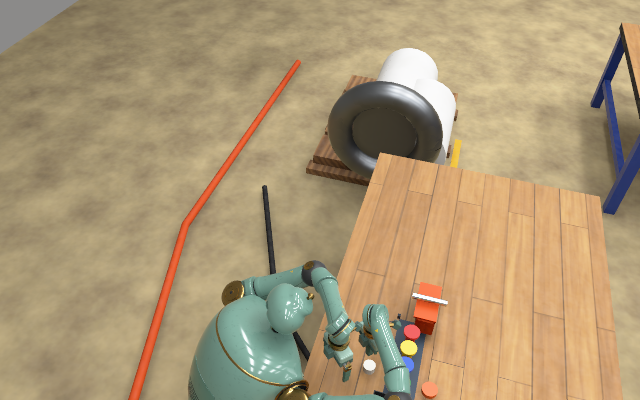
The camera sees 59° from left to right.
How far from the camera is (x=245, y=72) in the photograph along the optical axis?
502.0cm

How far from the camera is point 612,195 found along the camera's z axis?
12.223 ft

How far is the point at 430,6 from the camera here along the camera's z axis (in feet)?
20.217

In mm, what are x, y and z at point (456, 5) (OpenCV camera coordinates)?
(1497, -2133, 6204)

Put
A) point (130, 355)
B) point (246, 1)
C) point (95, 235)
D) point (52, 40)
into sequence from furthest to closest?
point (246, 1) > point (52, 40) > point (95, 235) > point (130, 355)

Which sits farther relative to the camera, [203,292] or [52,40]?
[52,40]

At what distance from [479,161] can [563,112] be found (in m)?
1.089

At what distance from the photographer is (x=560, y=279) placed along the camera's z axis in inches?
93.59

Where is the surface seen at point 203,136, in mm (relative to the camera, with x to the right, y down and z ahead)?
(-888, -484, 4312)

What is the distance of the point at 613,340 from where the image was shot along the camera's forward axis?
7.099 feet

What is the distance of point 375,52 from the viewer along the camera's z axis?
5.366 meters

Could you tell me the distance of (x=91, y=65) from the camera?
5021mm

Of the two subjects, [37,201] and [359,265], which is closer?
[359,265]

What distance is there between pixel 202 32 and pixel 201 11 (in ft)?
1.552

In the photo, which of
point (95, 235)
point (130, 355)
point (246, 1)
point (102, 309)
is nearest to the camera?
point (130, 355)

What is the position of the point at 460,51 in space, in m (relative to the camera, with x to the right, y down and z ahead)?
(1.351, -1.427, 5.436)

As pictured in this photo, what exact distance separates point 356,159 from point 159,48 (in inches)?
105.91

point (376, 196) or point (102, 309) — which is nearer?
point (376, 196)

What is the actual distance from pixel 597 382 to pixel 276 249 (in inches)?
77.33

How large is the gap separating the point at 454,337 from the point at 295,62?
3.505m

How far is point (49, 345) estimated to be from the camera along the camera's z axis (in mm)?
2949

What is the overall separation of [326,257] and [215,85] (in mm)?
2140

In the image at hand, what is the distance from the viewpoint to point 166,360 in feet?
9.540
